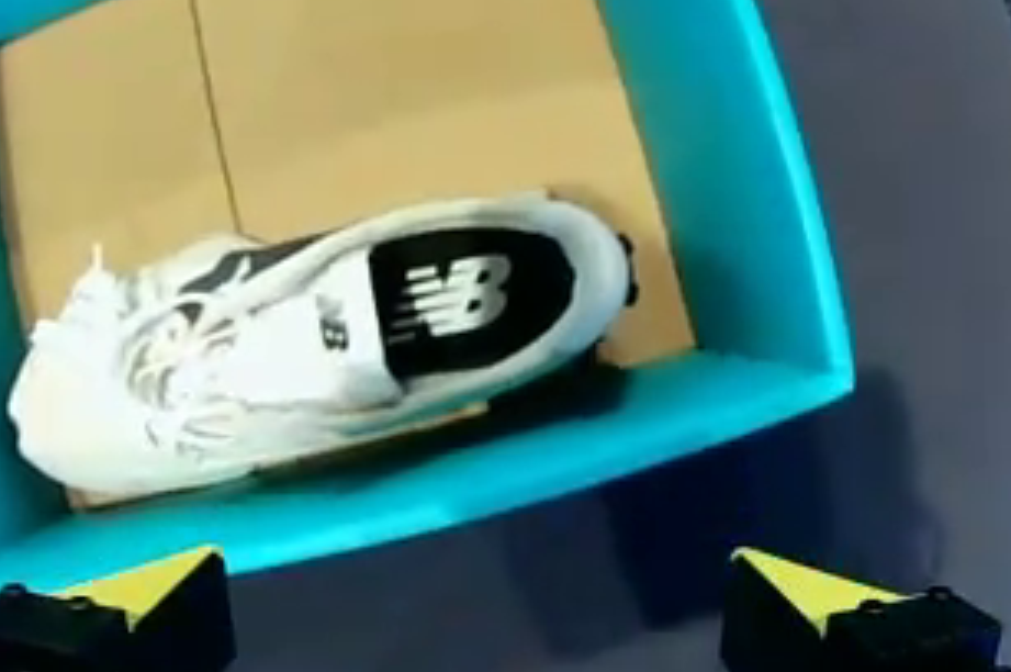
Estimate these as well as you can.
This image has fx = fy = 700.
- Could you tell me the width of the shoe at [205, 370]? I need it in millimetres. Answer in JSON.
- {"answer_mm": 74}
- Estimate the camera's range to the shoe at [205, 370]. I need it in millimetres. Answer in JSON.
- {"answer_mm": 242}
